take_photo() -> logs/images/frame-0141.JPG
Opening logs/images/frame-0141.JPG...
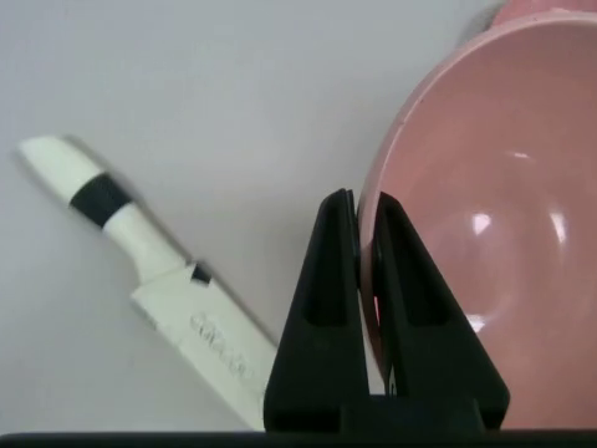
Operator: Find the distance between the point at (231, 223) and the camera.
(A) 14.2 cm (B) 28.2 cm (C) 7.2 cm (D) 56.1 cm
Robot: B
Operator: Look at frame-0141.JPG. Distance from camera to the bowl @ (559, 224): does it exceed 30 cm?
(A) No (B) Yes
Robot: A
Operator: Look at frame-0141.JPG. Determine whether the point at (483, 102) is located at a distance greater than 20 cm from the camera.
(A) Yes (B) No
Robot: B
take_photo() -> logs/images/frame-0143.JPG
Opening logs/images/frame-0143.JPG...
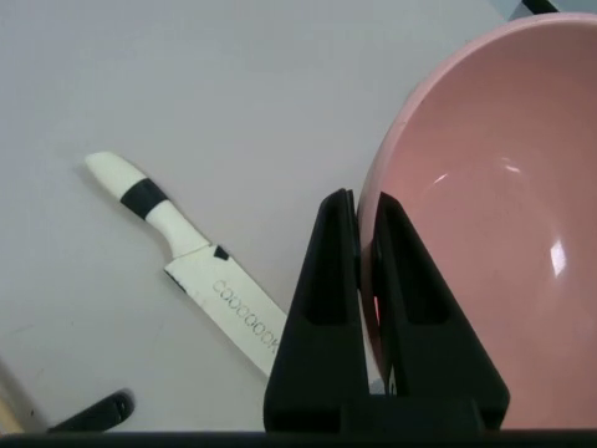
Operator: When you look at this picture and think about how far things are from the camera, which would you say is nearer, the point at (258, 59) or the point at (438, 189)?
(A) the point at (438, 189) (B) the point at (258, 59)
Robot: A
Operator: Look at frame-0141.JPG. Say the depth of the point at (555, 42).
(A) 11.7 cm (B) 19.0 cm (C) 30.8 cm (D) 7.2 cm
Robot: A
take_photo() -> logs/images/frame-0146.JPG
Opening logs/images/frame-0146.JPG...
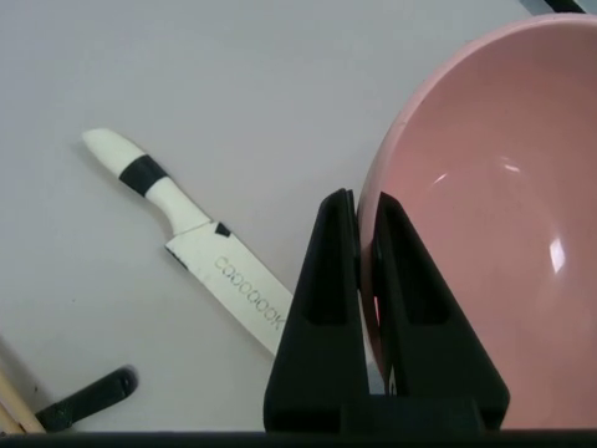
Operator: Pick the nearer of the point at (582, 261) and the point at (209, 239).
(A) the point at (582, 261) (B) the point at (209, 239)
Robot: A
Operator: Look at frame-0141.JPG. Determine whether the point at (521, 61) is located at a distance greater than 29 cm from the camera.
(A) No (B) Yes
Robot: A
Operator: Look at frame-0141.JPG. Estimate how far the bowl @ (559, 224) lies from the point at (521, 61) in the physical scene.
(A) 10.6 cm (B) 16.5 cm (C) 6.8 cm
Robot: C
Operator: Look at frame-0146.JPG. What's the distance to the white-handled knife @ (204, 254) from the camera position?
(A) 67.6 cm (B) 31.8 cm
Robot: B
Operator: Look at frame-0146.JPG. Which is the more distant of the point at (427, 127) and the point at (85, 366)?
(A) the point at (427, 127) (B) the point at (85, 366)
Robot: B
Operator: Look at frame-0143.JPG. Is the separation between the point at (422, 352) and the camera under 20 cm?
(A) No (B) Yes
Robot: B
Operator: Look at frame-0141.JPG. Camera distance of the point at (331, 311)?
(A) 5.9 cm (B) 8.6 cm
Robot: B
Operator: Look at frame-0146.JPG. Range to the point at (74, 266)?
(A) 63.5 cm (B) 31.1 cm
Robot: B
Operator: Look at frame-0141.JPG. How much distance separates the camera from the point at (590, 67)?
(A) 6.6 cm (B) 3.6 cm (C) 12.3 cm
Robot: C
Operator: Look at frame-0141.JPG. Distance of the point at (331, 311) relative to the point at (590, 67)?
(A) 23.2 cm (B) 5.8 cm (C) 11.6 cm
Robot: C
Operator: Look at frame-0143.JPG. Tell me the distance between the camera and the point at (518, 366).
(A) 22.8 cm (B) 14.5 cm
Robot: B
